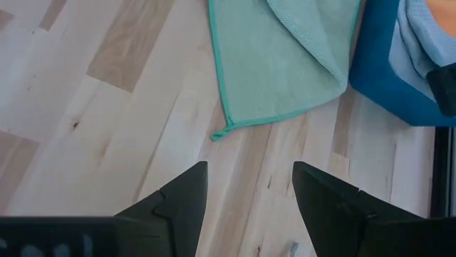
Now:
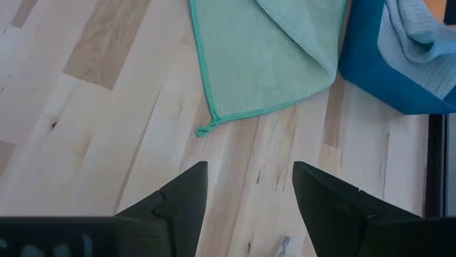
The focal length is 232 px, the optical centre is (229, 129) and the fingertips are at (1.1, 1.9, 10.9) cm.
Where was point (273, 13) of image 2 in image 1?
[288, 22]
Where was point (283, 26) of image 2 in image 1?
[298, 35]
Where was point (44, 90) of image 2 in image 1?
[67, 90]
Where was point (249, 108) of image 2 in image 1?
[262, 114]
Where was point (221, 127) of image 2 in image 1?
[235, 133]
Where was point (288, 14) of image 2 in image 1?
[303, 24]
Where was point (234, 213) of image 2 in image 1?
[245, 217]
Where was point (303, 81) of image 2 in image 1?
[315, 90]
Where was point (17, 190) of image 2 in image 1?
[38, 187]
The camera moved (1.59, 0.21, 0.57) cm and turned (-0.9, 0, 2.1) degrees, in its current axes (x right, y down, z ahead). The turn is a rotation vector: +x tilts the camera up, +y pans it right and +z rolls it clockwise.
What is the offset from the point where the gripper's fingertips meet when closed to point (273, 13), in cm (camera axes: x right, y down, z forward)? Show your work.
Match in image 1: (288, 22)
Lens distortion: small
Without the rotation = (288, 22) rotated by (0.9, 0, -2.1) degrees = (284, 15)
Parallax in x = 284 - 273 = 11 px
Pixels from centre = 284 - 229 = 55 px
Depth = (focal length * move right - pixels from centre * move ahead) / parallax = (232 * 1.59 - 55 * 0.57) / 11 = (368.88 - 31.35) / 11 = 337.53 / 11 = 30.7 cm
Right of the camera ~ 5.8 cm
Down from the camera ~ -15.5 cm
From the fingertips = (right, down, depth) - fingertips = (5.8, -15.5, 30.7) - (1.1, 1.9, 10.9) = (4.7, -17.4, 19.8) cm
Between the fingers? no
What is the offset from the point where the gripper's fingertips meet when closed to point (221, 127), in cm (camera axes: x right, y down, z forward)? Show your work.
Match in image 1: (235, 133)
Lens distortion: small
Without the rotation = (235, 133) rotated by (0.9, 0, -2.1) degrees = (235, 129)
Parallax in x = 235 - 221 = 14 px
Pixels from centre = 235 - 229 = 6 px
Depth = (focal length * move right - pixels from centre * move ahead) / parallax = (232 * 1.59 - 6 * 0.57) / 14 = (368.88 - 3.42) / 14 = 365.46 / 14 = 26.1 cm
Right of the camera = (x - centre x) * depth / focal length = (221 - 229) * 26.1 / 232 = -0.9 cm
Down from the camera = (y - centre y) * depth / focal length = (127 - 129) * 26.1 / 232 = -0.2 cm
From the fingertips = (right, down, depth) - fingertips = (-0.9, -0.2, 26.1) - (1.1, 1.9, 10.9) = (-2.0, -2.1, 15.2) cm
Between the fingers? no
